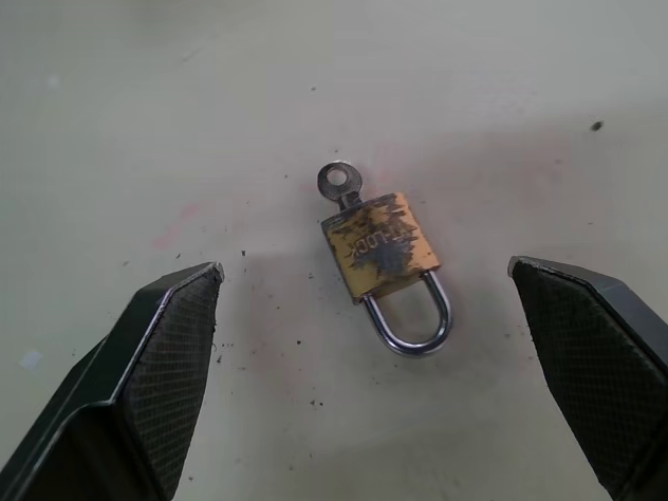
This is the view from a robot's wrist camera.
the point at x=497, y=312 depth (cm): 10.3
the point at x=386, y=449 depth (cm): 9.8
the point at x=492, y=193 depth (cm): 11.6
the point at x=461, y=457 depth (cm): 9.3
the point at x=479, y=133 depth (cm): 12.3
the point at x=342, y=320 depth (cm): 11.0
